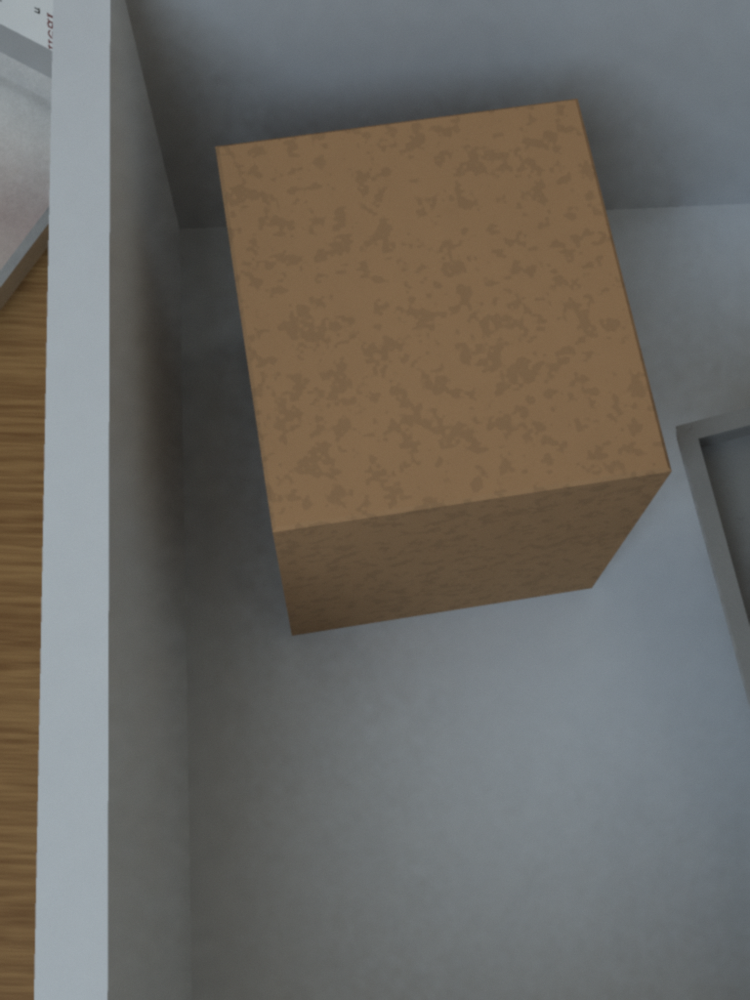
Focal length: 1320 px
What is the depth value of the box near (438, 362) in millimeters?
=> 269 millimeters, roughly.
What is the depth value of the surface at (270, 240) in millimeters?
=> 277 millimeters, roughly.
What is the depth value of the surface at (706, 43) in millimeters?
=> 317 millimeters, roughly.
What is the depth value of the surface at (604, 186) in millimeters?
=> 375 millimeters, roughly.
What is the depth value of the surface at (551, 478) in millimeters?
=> 261 millimeters, roughly.
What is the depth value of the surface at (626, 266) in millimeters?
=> 382 millimeters, roughly.
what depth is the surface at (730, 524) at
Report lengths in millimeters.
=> Roughly 308 millimeters from the viewpoint.
